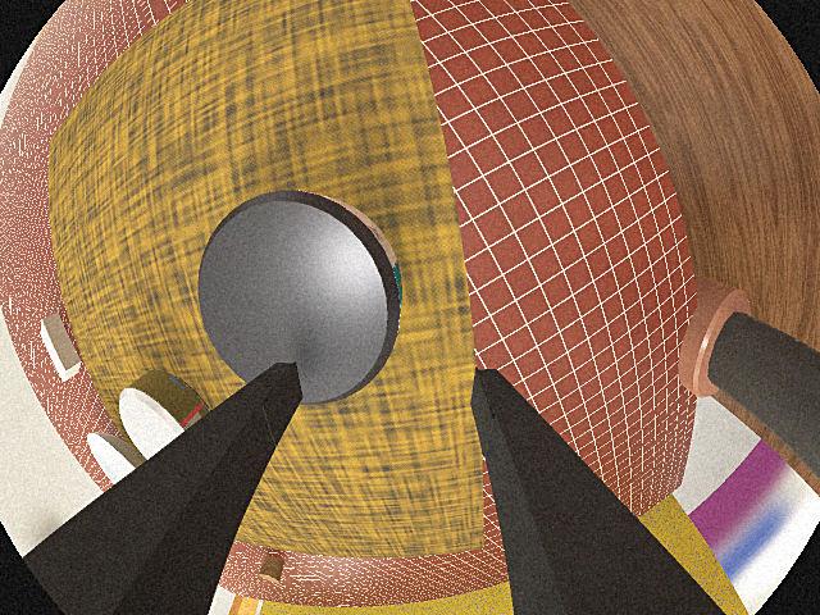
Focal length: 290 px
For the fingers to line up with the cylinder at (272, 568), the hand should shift 15.1 cm to the left.
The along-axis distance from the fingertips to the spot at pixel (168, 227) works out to 4.2 cm.
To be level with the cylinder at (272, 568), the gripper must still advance 1.3 cm.
